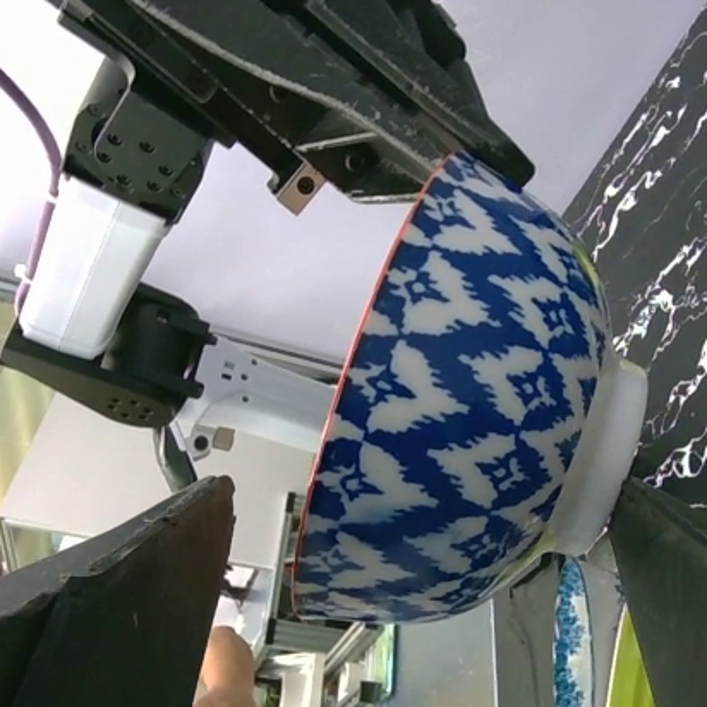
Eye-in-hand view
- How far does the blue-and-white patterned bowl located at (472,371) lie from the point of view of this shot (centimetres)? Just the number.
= 11.5
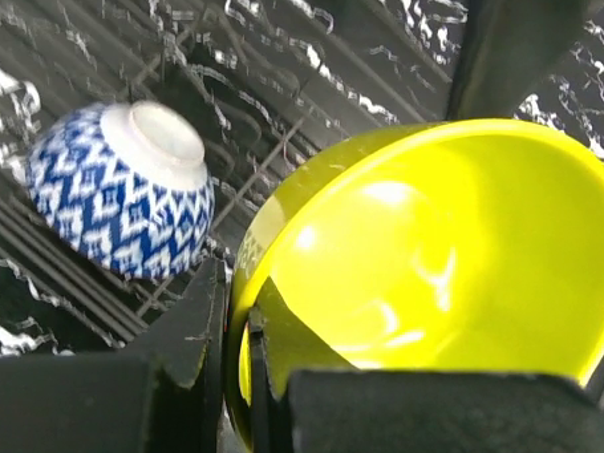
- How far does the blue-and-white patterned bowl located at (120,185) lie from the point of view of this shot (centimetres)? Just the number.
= 26.2
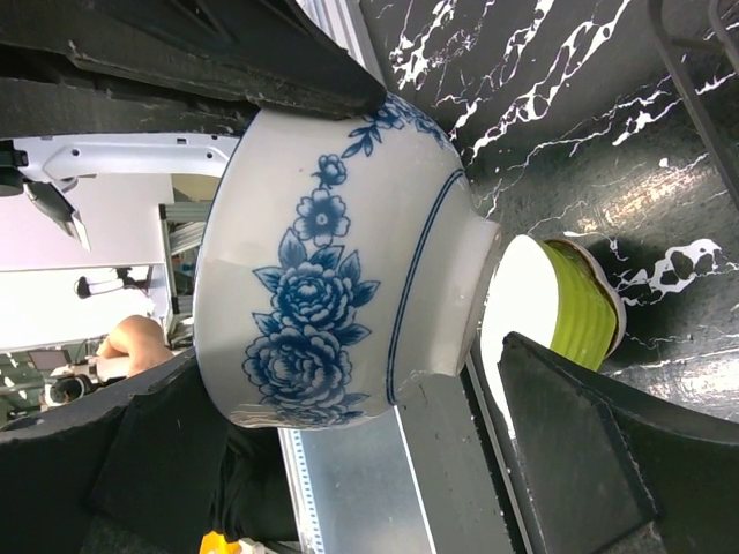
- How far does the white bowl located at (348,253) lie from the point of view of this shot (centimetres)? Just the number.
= 10.0
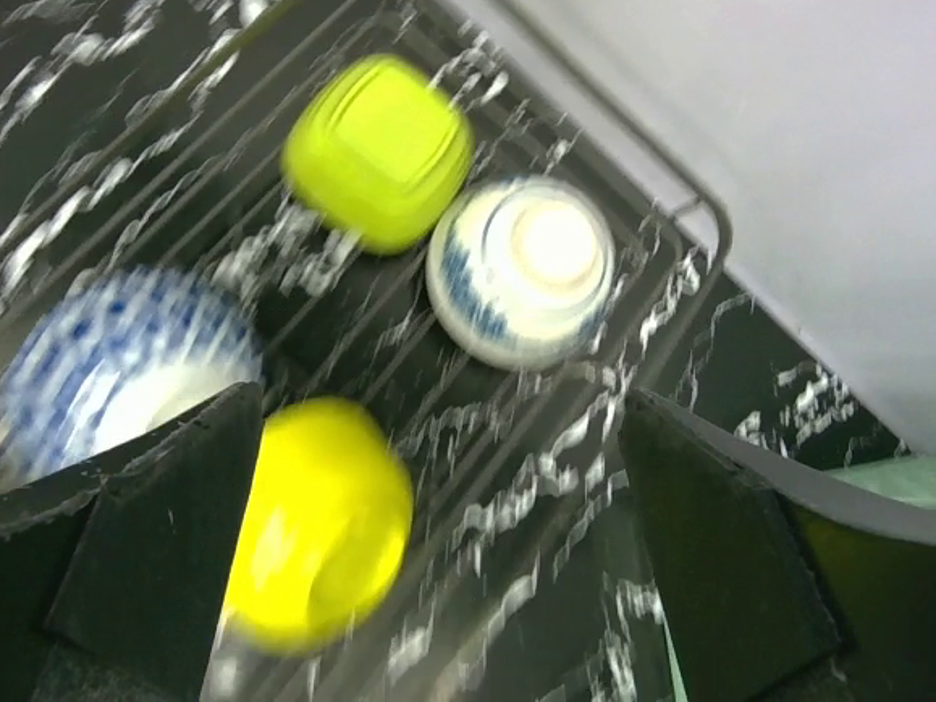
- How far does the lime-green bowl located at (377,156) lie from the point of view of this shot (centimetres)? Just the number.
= 34.4
